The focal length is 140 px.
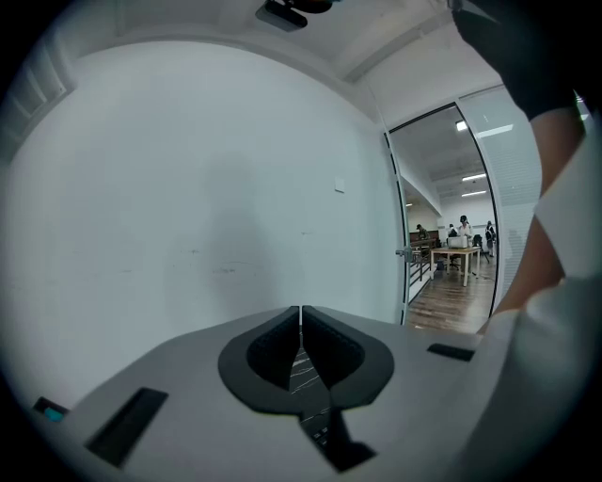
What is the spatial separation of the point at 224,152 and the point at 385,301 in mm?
1628

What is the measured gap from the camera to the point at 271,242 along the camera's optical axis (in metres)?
0.617

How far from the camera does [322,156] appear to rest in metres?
0.804

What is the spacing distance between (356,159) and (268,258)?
100.2 centimetres

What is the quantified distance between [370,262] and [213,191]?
1090 mm

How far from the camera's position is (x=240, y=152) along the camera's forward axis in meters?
0.546

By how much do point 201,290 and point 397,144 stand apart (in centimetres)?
349.2

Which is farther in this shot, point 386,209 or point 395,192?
point 395,192

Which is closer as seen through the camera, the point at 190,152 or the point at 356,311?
the point at 190,152

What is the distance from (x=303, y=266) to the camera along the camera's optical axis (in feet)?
2.295

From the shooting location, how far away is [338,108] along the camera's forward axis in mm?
949

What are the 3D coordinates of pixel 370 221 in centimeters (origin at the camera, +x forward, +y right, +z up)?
(104.4, 54.8, 13.6)

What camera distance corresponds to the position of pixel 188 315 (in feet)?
1.371

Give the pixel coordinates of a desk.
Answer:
(459,251)

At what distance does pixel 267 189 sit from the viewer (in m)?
0.614

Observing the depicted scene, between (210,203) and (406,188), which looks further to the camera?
(406,188)

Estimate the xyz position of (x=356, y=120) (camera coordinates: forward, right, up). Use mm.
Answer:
(1076, 534, 1130)

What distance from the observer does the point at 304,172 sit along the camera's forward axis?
728 millimetres
